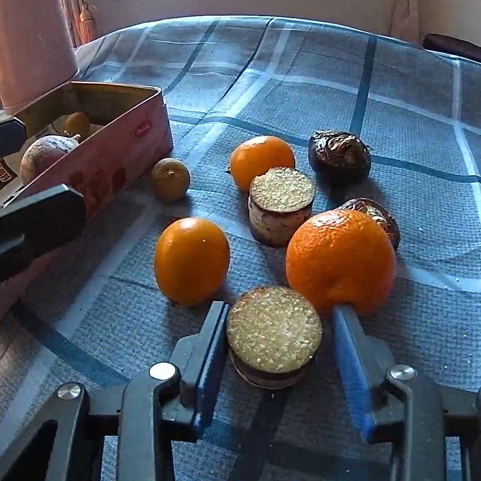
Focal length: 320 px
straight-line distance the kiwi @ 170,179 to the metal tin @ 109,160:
0.05 meters
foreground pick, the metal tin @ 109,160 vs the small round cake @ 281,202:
the small round cake
